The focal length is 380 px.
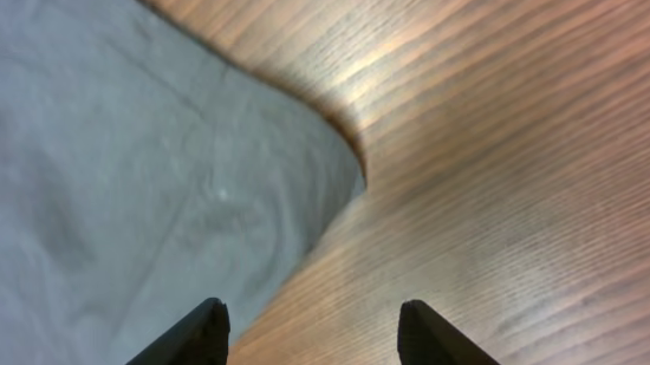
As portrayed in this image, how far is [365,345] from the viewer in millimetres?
242

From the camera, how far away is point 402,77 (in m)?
0.200

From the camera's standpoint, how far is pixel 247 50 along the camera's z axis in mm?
213

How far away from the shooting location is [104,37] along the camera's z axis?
22.7 cm

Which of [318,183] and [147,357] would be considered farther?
[318,183]

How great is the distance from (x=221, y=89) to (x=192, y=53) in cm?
2.7

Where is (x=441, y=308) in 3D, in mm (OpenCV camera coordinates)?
(68, 74, 226)

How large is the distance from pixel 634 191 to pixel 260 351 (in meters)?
0.234

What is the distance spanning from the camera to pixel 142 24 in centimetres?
22.1

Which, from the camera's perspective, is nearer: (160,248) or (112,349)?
(160,248)

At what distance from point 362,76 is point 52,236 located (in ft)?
0.817

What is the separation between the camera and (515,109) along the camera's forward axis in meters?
0.193

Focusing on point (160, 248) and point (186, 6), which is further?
point (160, 248)

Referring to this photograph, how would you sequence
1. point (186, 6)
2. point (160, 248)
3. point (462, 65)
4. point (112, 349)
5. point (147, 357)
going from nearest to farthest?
point (147, 357), point (462, 65), point (186, 6), point (160, 248), point (112, 349)

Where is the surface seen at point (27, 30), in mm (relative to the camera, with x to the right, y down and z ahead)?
(-191, -98, 237)

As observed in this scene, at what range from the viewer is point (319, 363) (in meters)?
0.252

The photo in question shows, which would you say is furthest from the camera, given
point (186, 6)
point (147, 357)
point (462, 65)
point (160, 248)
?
point (160, 248)

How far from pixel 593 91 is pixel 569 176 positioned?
42 mm

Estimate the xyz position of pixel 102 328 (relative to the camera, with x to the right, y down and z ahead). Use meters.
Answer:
(-0.169, 0.111, 0.283)

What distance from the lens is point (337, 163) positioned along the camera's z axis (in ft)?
0.715

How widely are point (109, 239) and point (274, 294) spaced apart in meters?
0.124

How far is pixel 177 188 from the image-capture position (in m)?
0.242

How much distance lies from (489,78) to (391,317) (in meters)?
0.146
